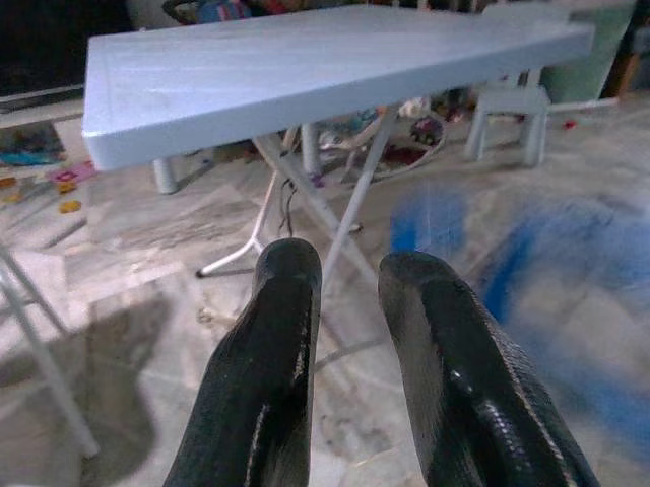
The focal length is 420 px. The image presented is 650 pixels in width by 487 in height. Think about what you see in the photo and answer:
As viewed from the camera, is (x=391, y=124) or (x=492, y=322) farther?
(x=391, y=124)

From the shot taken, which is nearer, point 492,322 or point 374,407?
point 492,322

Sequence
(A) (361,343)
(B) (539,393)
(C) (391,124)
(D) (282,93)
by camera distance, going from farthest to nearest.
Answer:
(A) (361,343)
(C) (391,124)
(D) (282,93)
(B) (539,393)

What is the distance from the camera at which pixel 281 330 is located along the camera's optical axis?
0.210 feet

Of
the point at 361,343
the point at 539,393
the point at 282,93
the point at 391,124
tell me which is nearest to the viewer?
the point at 539,393

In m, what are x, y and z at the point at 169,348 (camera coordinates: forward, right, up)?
(1.060, -0.411, -0.271)

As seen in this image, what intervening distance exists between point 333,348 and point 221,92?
709 millimetres

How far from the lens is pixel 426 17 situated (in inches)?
35.54

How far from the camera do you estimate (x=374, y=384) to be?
0.959m

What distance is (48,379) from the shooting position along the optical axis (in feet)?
2.645

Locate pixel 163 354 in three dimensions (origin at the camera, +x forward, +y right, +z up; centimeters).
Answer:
(104.6, -42.2, -28.3)

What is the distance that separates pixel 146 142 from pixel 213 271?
84.7cm

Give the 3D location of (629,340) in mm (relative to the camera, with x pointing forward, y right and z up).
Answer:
(1020, 752, -241)

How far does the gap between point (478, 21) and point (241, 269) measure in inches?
36.12

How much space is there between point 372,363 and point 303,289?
3.202ft

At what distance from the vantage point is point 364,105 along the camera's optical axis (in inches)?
22.19

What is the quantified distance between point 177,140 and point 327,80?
0.213 metres

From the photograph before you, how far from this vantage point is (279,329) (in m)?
0.064

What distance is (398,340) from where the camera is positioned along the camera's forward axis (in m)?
0.090

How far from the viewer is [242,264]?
1312 mm

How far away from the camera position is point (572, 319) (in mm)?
1081

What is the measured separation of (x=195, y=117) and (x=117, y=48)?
498 mm
